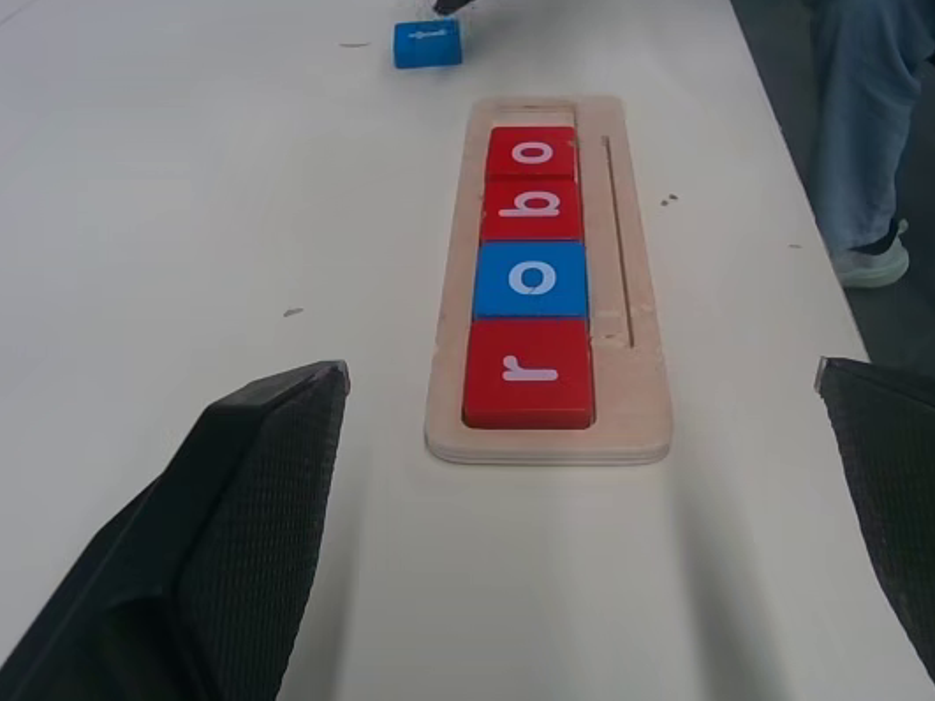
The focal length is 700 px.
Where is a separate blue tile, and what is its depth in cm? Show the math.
Pixel: (425, 43)
Edge pixels: (392, 45), (463, 42)
Apparent size = sqrt((463 - 392)^2 + (45 - 42)^2) = 71 px
Physical size: about 3.2 cm
Distance from the camera = focal length * physical size / apparent size = 700 * 3.2 / 71 = 31.5 cm
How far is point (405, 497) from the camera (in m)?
0.163
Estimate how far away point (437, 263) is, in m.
0.223
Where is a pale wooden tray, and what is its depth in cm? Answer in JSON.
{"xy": [641, 395], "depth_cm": 17.6}
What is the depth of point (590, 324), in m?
0.193
